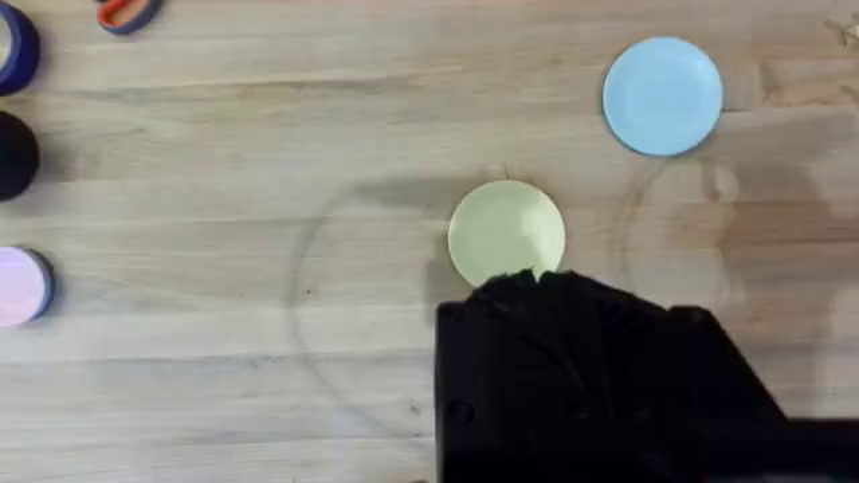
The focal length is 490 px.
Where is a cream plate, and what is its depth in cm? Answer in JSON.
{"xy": [506, 231], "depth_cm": 49.0}
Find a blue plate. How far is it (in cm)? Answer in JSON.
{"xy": [662, 95], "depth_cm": 47.9}
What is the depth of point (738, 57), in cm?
48.2
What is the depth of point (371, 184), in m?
0.49
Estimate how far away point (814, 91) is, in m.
0.48
